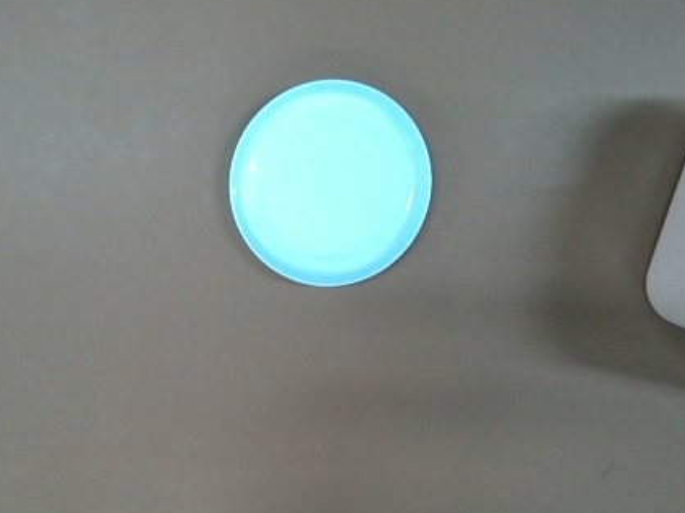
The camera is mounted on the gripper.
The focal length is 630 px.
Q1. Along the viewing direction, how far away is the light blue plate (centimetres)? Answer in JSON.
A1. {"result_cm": 58.8}

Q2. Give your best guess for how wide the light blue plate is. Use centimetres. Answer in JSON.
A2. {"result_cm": 18.5}

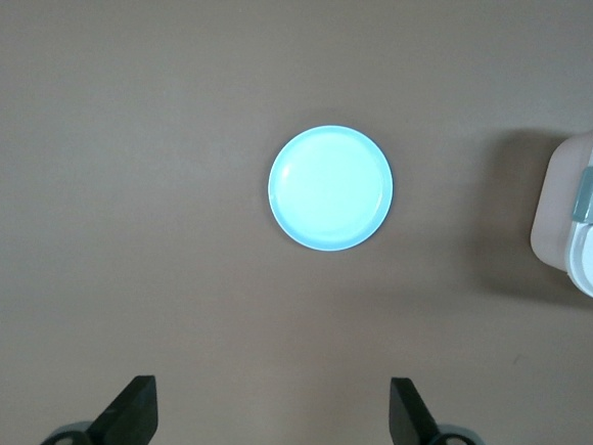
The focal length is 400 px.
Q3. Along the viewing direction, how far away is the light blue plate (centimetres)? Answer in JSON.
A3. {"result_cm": 60.5}

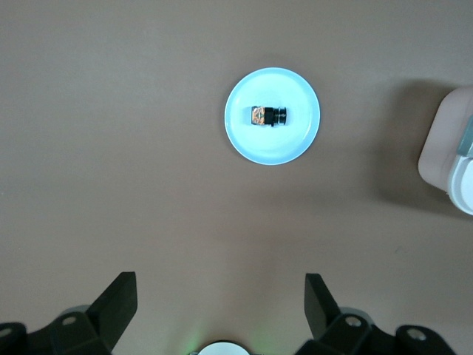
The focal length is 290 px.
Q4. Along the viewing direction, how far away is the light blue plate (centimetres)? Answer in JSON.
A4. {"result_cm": 58.2}

